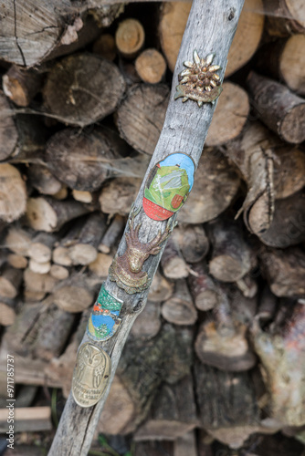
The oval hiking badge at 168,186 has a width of 2.5 centimetres.
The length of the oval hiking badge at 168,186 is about 4.0 centimetres.
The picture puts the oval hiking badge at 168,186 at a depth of 21.3 centimetres.
